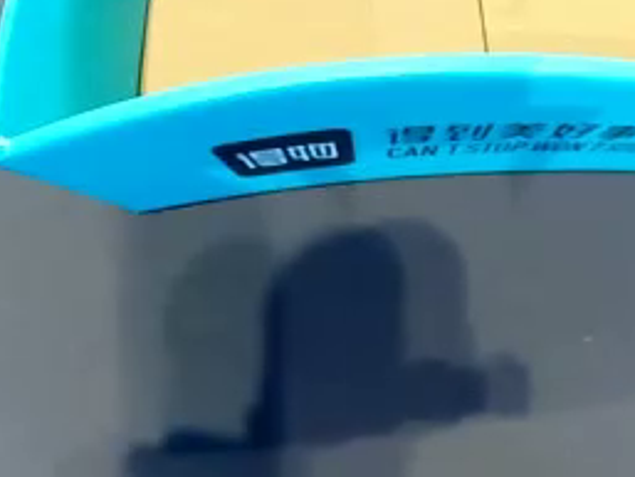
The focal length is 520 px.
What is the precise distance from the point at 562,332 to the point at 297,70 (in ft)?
0.70

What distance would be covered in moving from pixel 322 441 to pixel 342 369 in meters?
0.04

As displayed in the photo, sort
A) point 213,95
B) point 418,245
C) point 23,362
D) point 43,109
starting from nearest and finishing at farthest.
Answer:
point 213,95, point 43,109, point 418,245, point 23,362

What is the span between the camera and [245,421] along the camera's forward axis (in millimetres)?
288

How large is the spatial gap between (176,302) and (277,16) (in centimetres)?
18.2

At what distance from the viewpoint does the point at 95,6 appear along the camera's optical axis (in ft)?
0.80

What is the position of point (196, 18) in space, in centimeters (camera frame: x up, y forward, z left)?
(14.5, 31.7, 8.6)

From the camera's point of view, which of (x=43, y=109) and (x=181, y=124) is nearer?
(x=181, y=124)

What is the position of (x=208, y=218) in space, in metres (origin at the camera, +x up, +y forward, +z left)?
(0.013, 0.302, 0.064)

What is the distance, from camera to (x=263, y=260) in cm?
29.6

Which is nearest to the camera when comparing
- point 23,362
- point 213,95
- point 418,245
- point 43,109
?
point 213,95

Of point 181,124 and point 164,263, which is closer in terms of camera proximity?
point 181,124

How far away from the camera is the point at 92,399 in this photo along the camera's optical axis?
0.990ft

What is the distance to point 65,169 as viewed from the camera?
0.661ft

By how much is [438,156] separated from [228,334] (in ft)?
0.49

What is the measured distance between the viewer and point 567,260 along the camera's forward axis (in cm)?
27.6

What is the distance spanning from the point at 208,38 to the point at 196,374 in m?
0.20

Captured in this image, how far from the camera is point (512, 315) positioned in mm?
276

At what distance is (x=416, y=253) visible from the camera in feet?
0.94

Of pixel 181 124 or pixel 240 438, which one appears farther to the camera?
pixel 240 438

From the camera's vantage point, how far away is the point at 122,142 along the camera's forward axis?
0.605 feet

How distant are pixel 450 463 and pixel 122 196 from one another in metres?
0.24

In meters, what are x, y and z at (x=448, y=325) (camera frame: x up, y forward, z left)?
(-0.048, 0.280, -0.072)
